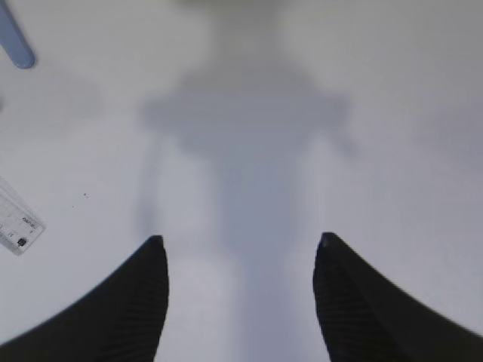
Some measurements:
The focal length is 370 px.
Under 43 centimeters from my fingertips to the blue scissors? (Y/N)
Y
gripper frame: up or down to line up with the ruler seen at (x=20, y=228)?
down
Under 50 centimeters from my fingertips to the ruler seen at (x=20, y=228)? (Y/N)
Y
